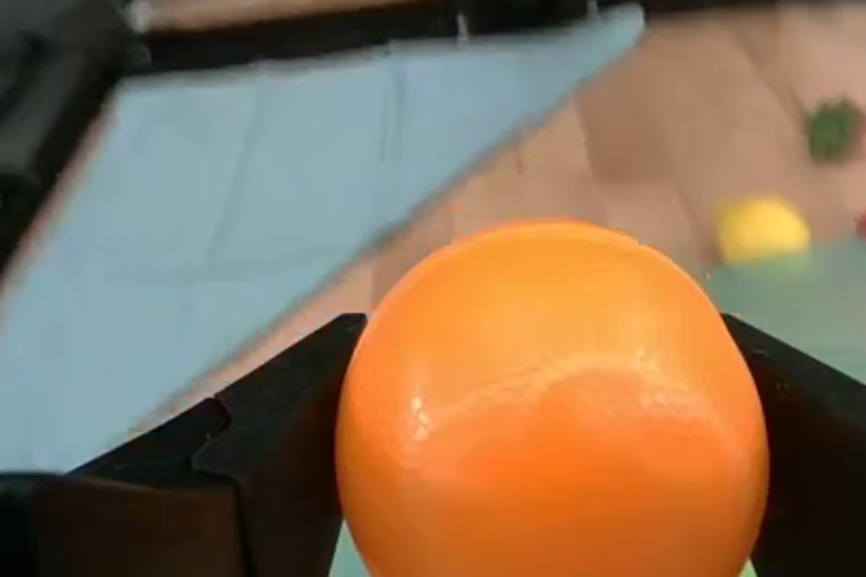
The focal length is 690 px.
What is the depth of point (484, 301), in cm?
7.8
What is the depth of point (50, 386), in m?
0.362
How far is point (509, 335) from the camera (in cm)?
7.4
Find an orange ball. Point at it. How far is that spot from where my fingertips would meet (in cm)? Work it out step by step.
Where the fingertips would meet: pixel (538, 347), depth ≈ 11.0 cm
Orange ball: pixel (550, 431), depth ≈ 6.9 cm
Ahead = object depth - fingertip depth = 6.9 - 11.0 = -4.1 cm
Right of the fingertips ≈ -0.2 cm
Down from the fingertips ≈ 0.2 cm
Total distance = sqrt(ahead^2 + right^2 + down^2) = sqrt((-4.1)^2 + (-0.2)^2 + 0.2^2) = 4.1 cm
